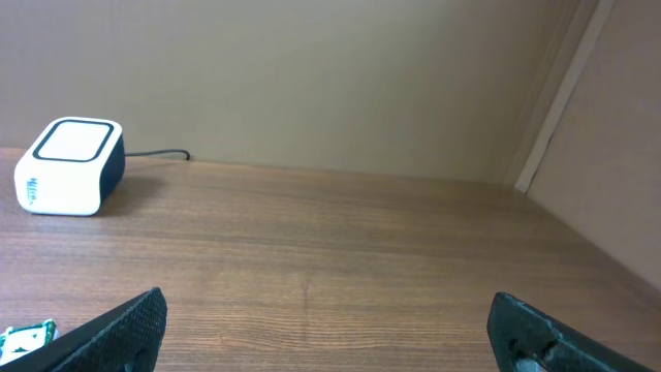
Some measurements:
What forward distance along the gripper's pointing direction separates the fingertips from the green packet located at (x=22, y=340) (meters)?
0.095
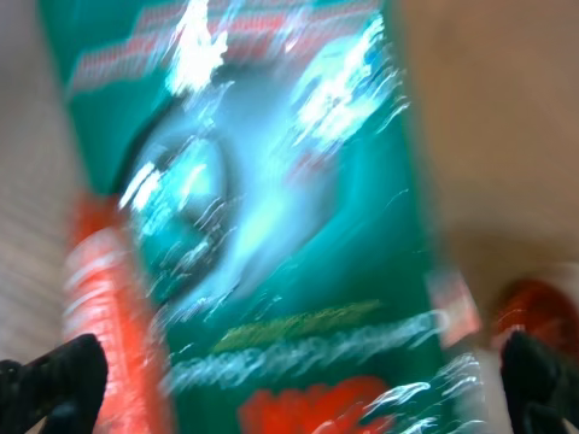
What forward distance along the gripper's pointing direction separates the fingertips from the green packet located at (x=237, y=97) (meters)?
0.086
